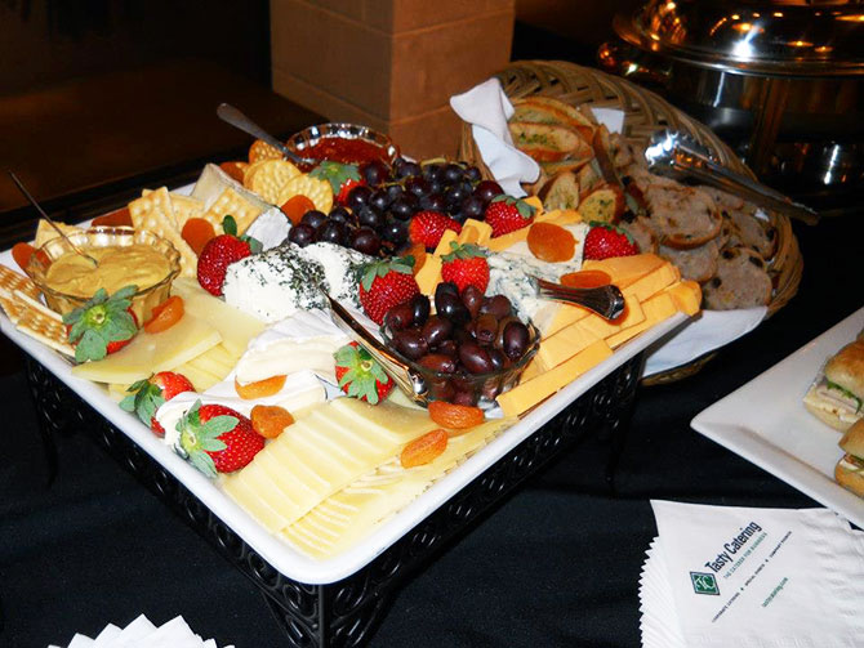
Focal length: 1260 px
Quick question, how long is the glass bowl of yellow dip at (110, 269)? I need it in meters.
0.110 meters
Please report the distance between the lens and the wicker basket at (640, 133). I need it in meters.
1.160 meters
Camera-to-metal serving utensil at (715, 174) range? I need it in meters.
1.085 meters
